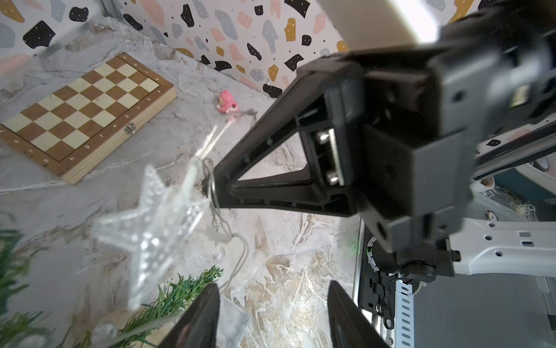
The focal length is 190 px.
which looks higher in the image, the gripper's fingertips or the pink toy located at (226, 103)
The pink toy located at (226, 103).

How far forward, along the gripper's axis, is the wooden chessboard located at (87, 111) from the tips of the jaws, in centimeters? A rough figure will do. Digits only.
29

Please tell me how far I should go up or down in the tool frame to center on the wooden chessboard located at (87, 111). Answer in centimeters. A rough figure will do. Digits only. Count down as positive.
-4

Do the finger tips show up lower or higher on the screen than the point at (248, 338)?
Higher.

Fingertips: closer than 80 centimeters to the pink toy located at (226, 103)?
Yes.

